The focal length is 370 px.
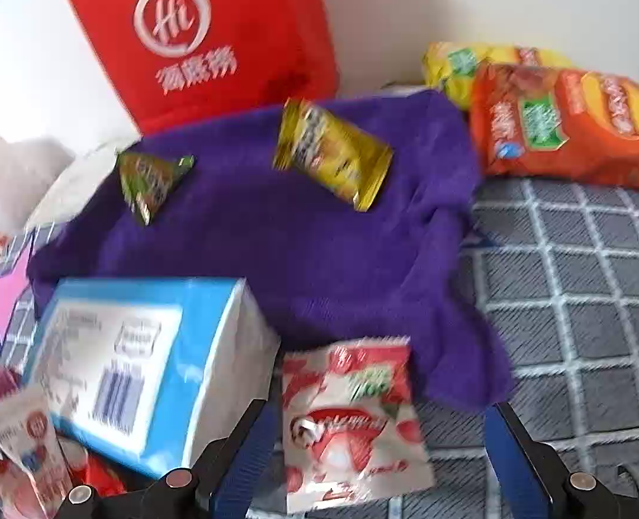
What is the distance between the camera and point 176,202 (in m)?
0.311

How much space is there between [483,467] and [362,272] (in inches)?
4.83

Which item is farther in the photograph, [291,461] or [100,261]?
[100,261]

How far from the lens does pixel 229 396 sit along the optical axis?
0.138m

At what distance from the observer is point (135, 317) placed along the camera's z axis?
15.3cm

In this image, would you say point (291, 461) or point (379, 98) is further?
point (379, 98)

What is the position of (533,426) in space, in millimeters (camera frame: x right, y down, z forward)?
(93, 72, 127)

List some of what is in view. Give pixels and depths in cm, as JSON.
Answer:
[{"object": "purple cloth", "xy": [290, 241], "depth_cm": 23.8}, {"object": "yellow snack packet", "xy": [334, 154], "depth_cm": 23.7}, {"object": "red paper bag", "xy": [207, 22], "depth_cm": 26.8}, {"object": "green triangular snack packet", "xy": [151, 183], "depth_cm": 29.7}]

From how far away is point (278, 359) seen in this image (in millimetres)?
187

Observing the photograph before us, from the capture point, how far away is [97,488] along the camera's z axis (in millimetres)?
118

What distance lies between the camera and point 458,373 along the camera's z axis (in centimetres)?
14.5

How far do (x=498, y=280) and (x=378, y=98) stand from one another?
0.609 ft

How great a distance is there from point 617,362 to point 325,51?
38.2 cm

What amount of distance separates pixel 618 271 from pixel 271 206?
23.9 centimetres

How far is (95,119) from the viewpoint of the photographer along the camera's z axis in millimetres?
493

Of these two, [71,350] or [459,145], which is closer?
[71,350]

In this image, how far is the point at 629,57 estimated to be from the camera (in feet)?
0.913

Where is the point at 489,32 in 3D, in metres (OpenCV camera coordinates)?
(0.178, -0.273, 0.328)
